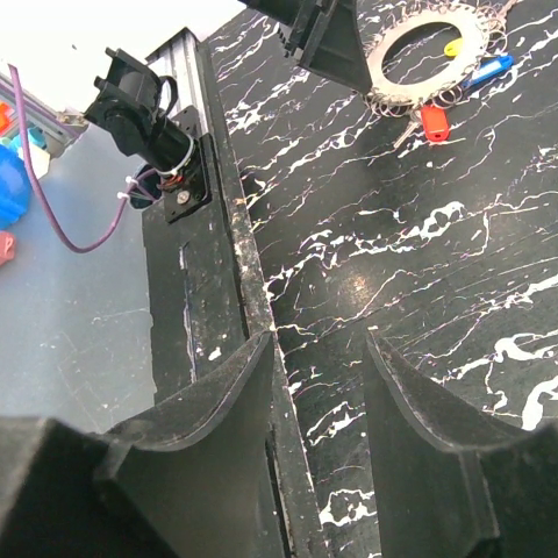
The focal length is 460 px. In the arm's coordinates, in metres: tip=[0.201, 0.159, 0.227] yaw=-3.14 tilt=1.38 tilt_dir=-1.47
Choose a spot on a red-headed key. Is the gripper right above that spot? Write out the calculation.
Red-headed key: at (435, 124)
Going straight down, the gripper lands at: (459, 442)
Gap right in the picture ≈ 0.018 m (measured parallel to the ground, though from here the point appears left of the landing spot)
Gap up in the picture ≈ 0.288 m
Picture right, in the arm's axes = (cos(yaw), sin(yaw)) = (cos(-3.14), sin(-3.14)) = (-1.000, -0.002)
Picture up, in the arm's axes = (-sin(yaw), cos(yaw)) = (0.002, -1.000)
Move = gap right · picture right + gap up · picture up = 0.018 · (-1.000, -0.002) + 0.288 · (0.002, -1.000) = (-0.017, -0.288) m
New position = tip + move = (0.201, 0.159) + (-0.017, -0.288) = (0.184, -0.129) m
Distance to move = √((-0.017)² + (-0.288)²) = 0.289 m
Lined up (within 0.02 m)? 0.289 ≥ 0.02, so no
